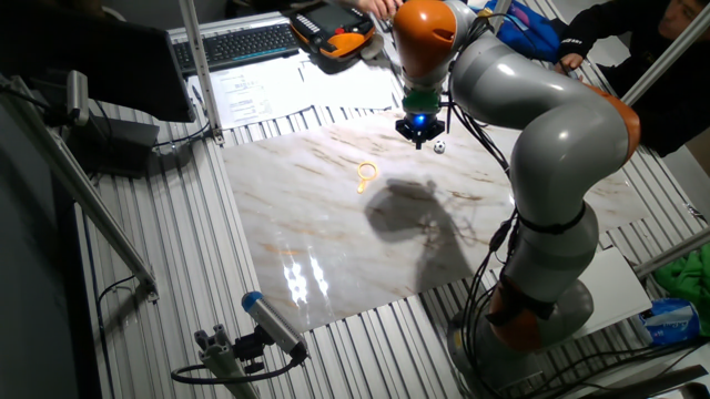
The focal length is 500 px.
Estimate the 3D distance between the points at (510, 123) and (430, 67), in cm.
23.8
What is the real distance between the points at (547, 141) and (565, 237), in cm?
18.7
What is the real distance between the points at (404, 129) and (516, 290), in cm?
52.5
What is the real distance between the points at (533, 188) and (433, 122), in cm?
51.4
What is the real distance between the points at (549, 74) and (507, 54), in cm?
7.9
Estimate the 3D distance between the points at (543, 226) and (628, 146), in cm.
17.7
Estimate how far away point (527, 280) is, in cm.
91.9
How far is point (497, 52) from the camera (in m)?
0.871
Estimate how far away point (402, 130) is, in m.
1.284
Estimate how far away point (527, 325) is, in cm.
94.3
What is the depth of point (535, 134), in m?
0.762
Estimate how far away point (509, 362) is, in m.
1.152
